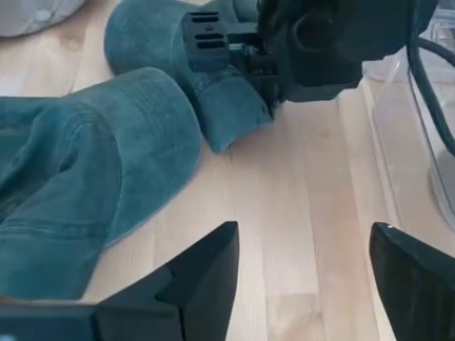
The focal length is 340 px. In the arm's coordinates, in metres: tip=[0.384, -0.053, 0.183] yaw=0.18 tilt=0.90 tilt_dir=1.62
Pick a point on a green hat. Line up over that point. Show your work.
Green hat: at (60, 169)
Spot straight below the gripper: (244, 331)
Gap right in the picture ≈ -0.161 m
Gap up in the picture ≈ 0.119 m
Picture right, in the arm's axes = (cos(yaw), sin(yaw)) = (cos(0.18), sin(0.18)) = (0.984, 0.179)
Picture up, in the arm's axes = (-sin(yaw), cos(yaw)) = (-0.179, 0.984)
Move = gap right · picture right + gap up · picture up = -0.161 · (0.984, 0.179) + 0.119 · (-0.179, 0.984) = (-0.180, 0.088) m
New position = tip + move = (0.384, -0.053) + (-0.180, 0.088) = (0.204, 0.035) m
Length of the move = √((-0.180)² + 0.088²) = 0.200 m
Lined up already (within 0.02 m)? 0.200 ≥ 0.02, so no
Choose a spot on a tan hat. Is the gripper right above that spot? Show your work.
Tan hat: at (3, 17)
Spot straight below the gripper: (244, 331)
Gap right in the picture ≈ -0.270 m
Gap up in the picture ≈ 0.299 m
Picture right, in the arm's axes = (cos(yaw), sin(yaw)) = (cos(0.18), sin(0.18)) = (0.984, 0.179)
Picture up, in the arm's axes = (-sin(yaw), cos(yaw)) = (-0.179, 0.984)
Move = gap right · picture right + gap up · picture up = -0.270 · (0.984, 0.179) + 0.299 · (-0.179, 0.984) = (-0.319, 0.246) m
New position = tip + move = (0.384, -0.053) + (-0.319, 0.246) = (0.065, 0.193) m
Length of the move = √((-0.319)² + 0.246²) = 0.403 m
Lined up (within 0.02 m)? 0.403 ≥ 0.02, so no
